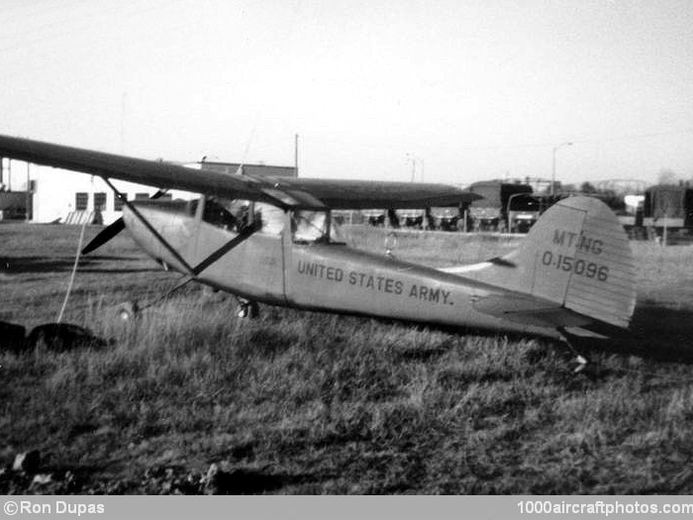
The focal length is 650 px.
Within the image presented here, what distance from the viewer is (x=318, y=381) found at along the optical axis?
18.0ft

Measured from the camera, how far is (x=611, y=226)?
19.5ft

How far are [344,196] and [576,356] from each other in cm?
419

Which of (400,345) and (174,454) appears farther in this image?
(400,345)

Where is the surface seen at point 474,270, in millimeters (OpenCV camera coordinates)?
(1359, 115, 6928)

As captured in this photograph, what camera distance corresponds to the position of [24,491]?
11.9 feet

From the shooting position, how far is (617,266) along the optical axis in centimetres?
591

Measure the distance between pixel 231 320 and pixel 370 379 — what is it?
2.49 m

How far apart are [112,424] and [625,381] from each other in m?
4.47

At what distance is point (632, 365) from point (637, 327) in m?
2.31

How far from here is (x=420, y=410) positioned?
502cm

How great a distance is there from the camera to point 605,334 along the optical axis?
836cm

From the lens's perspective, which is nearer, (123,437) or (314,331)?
(123,437)

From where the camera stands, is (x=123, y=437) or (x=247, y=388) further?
(x=247, y=388)

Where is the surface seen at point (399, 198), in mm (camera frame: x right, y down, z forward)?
(787, -913, 9715)

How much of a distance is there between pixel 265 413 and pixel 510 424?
184cm

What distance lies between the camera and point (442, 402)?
5226 mm

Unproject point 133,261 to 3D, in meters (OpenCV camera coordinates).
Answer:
(-4.87, 0.05, 14.90)

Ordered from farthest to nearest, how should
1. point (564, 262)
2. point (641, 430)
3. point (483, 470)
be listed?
point (564, 262) → point (641, 430) → point (483, 470)

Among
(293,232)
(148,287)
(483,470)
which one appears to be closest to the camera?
(483,470)

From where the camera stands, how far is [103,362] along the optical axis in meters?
5.51

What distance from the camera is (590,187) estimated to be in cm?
4210

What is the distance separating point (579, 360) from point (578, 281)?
2.60 ft
